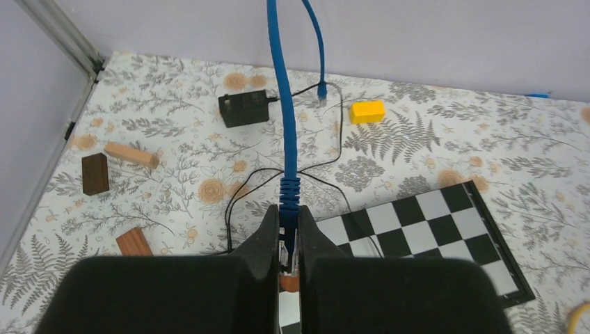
- For the adapter to have a larger x coordinate than the yellow block at <367, 112>, which way must the x-axis increase across the image: right or left?
- Left
- Moving from the adapter to the yellow block at <367, 112>, does the horizontal pixel coordinate increase?
- Yes
